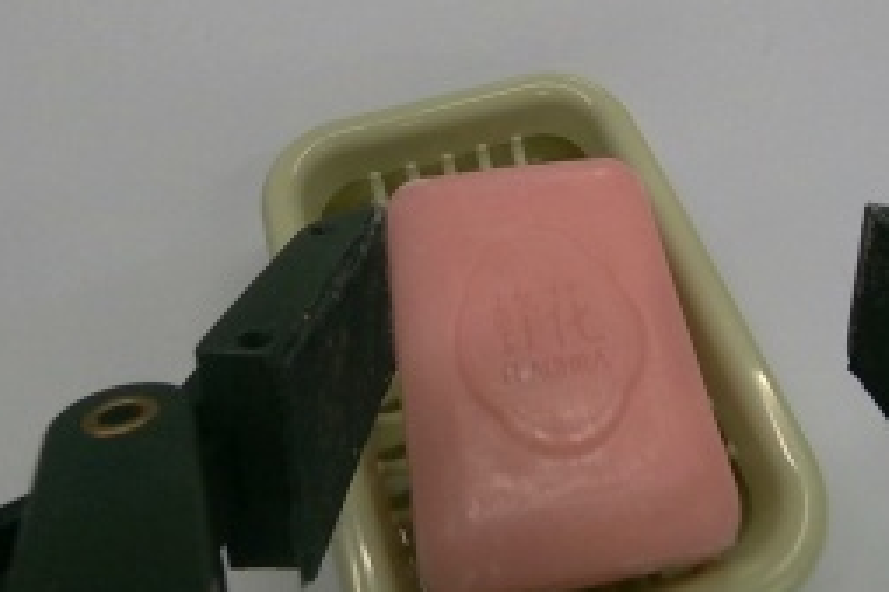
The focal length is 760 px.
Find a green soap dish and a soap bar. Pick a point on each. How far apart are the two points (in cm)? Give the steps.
Green soap dish: at (533, 117), depth ≈ 18.2 cm
Soap bar: at (572, 474), depth ≈ 11.7 cm
Difference across the image ≈ 6.4 cm
Depth difference = 18.2 − 11.7 = 6.5 cm
Total distance = √(difference across the image² + depth difference²) = √(6.4² + 6.5²) = 9.1 cm
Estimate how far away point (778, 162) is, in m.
0.212
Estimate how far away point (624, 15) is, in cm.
23.9
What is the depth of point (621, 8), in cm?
24.1
